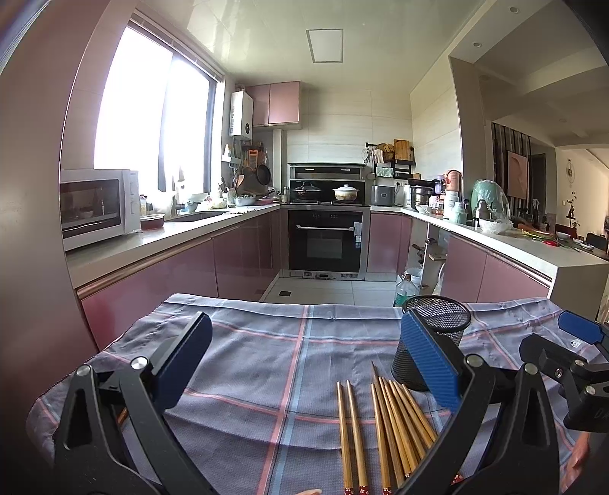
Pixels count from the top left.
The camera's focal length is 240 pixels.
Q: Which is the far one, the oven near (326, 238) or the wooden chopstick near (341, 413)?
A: My answer is the oven.
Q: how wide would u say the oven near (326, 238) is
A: Maybe 82.8cm.
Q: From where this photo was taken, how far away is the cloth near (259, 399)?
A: About 22.2cm.
